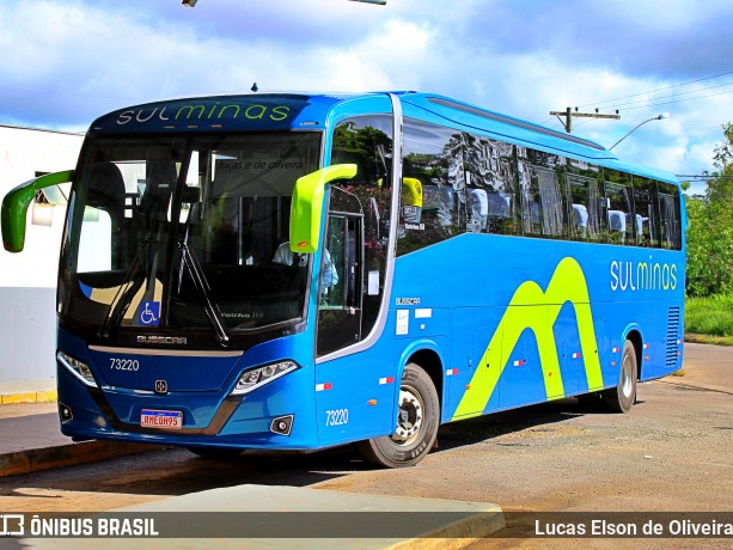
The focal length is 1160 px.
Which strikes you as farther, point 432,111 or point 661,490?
point 432,111

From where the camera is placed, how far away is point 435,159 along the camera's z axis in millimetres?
12106

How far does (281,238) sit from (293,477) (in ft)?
8.66

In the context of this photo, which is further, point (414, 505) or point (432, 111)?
point (432, 111)

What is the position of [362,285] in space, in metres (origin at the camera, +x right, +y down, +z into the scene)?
(-0.03, 0.09, 10.52)

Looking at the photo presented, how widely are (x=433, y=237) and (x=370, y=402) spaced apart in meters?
2.07

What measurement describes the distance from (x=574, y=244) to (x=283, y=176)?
21.4 feet

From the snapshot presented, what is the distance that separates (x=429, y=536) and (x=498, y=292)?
615 cm

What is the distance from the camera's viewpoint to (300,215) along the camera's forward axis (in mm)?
8810

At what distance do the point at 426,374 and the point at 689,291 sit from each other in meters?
59.6

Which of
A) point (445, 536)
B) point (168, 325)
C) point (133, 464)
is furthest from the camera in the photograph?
point (133, 464)

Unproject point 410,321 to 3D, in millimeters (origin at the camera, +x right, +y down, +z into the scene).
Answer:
(432, 450, 11362)

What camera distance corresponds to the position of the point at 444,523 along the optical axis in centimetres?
779

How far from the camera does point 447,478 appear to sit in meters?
10.9

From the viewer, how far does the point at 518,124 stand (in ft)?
48.0

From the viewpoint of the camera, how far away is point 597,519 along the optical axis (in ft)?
29.0

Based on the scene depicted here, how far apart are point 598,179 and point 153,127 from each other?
803 cm

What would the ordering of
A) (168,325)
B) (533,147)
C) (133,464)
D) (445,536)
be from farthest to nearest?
1. (533,147)
2. (133,464)
3. (168,325)
4. (445,536)

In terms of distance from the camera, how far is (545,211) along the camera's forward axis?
14638 millimetres

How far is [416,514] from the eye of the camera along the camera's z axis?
8.07 metres

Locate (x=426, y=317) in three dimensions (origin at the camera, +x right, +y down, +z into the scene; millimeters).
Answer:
(601, 427, 11691)

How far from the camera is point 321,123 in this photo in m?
10.1

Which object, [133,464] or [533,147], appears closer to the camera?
[133,464]
